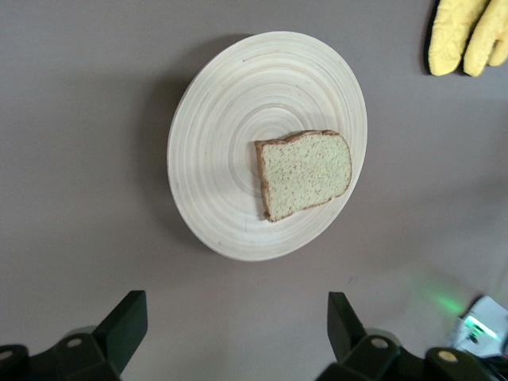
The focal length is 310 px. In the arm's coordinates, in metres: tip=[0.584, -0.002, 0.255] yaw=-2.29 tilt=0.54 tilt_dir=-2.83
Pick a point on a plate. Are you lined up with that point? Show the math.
Plate: pixel (278, 85)
Where the gripper would land: (153, 182)
Offset right in the image ≈ 0.166 m
Offset up in the image ≈ 0.109 m
Image right, in the arm's axes = (cos(yaw), sin(yaw)) = (cos(-2.29), sin(-2.29)) = (-0.659, -0.752)
Image up, in the arm's axes = (-sin(yaw), cos(yaw)) = (0.752, -0.659)
Move = offset right * image right + offset up * image up = 0.166 * (-0.659, -0.752) + 0.109 * (0.752, -0.659) = (-0.027, -0.197) m
Goal = tip + move = (0.584, -0.002) + (-0.027, -0.197) = (0.557, -0.199) m
Length of the move = sqrt((-0.027)^2 + (-0.197)^2) = 0.199 m
Lined up (within 0.02 m)? 0.199 >= 0.02, so no
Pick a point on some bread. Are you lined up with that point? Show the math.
Bread: pixel (304, 168)
Where the gripper would land: (153, 182)
Offset right in the image ≈ 0.203 m
Offset up in the image ≈ -0.003 m
Image right, in the arm's axes = (cos(yaw), sin(yaw)) = (cos(-2.29), sin(-2.29)) = (-0.659, -0.752)
Image up, in the arm's axes = (-sin(yaw), cos(yaw)) = (0.752, -0.659)
Move = offset right * image right + offset up * image up = 0.203 * (-0.659, -0.752) + (-0.003) * (0.752, -0.659) = (-0.136, -0.151) m
Goal = tip + move = (0.584, -0.002) + (-0.136, -0.151) = (0.448, -0.153) m
Length of the move = sqrt((-0.136)^2 + (-0.151)^2) = 0.203 m
Lined up (within 0.02 m)? 0.203 >= 0.02, so no
